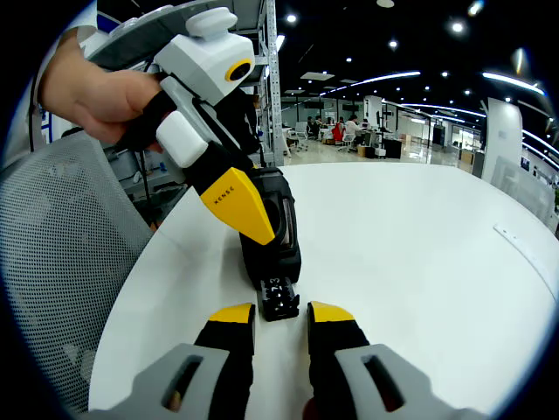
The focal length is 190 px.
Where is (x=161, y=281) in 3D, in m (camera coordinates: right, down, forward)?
(-0.122, 0.065, 0.147)

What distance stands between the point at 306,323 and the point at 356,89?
22.060ft

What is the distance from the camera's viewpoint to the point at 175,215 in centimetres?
27.4

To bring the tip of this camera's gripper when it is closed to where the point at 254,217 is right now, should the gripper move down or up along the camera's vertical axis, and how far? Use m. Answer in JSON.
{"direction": "up", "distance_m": 0.061}

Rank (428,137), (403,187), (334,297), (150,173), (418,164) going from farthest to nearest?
(428,137) > (150,173) > (418,164) > (403,187) > (334,297)

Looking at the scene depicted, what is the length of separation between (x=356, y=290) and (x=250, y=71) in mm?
221

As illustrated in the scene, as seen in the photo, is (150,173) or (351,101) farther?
(351,101)

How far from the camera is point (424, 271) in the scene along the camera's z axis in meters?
0.136

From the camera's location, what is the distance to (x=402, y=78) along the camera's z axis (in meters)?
3.361

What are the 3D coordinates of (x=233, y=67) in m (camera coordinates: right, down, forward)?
(-0.041, -0.121, 0.111)

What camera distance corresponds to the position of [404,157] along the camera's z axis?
355.9 centimetres

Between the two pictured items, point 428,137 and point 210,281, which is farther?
point 428,137

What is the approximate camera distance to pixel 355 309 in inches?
4.64

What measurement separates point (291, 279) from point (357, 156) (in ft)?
14.634

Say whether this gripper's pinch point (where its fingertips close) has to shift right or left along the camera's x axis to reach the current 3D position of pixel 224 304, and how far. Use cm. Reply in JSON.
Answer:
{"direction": "left", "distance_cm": 5.0}

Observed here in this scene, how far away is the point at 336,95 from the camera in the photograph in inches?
196.24

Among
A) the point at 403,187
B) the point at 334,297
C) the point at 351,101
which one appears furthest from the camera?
the point at 351,101

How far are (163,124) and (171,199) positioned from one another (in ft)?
4.394

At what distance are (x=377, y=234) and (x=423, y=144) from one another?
6.173 meters

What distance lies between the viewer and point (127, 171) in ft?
3.227

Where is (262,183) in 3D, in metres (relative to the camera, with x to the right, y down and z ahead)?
(-0.015, -0.023, 0.130)

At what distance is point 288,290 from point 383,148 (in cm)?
465.0

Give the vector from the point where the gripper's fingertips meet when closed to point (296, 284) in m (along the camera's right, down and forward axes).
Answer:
(0.007, -0.005, 0.020)

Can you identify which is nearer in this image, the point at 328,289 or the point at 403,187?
the point at 328,289

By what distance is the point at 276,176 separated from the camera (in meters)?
0.135

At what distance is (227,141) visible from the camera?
173 millimetres

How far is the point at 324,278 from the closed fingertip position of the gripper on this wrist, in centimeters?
4.0
